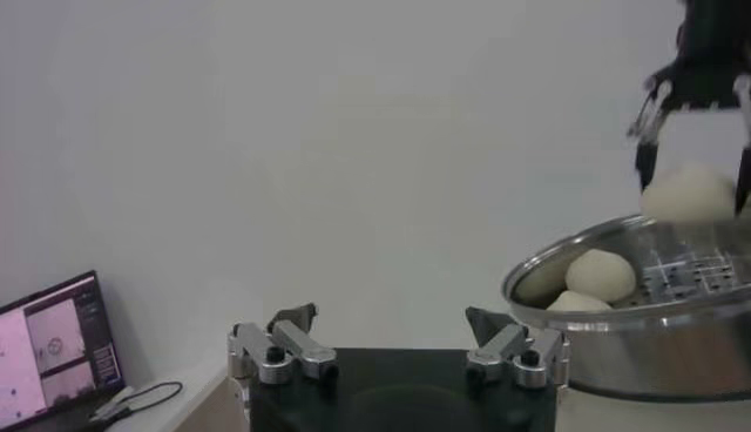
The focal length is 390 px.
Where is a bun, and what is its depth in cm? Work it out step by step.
Pixel: (691, 193)
Edges: (687, 163), (687, 221)
Apparent size = 221 − 163 = 58 px
Real size ≈ 5.5 cm
Depth = focal length × real size ÷ apparent size = 390 × 5.5 ÷ 58 = 37.0 cm
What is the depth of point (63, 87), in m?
0.800
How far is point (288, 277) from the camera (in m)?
0.770
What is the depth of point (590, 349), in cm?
30.9
